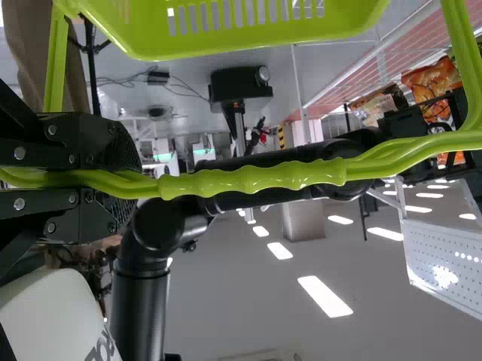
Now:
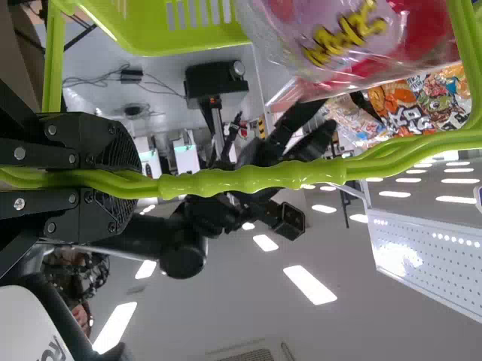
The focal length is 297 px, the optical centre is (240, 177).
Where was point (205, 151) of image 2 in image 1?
[222, 155]
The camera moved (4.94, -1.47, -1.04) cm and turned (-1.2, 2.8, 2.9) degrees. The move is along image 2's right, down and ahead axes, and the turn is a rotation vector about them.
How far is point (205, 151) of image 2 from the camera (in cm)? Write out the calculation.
In image 1: (222, 155)
Lens distortion: small
Corrected for the turn = (222, 155) rotated by (1.2, -2.8, -2.9) degrees = (206, 150)
Shift in x = 206 - 205 = 1 px, too small to triangulate
Depth ≈ 618.5 cm
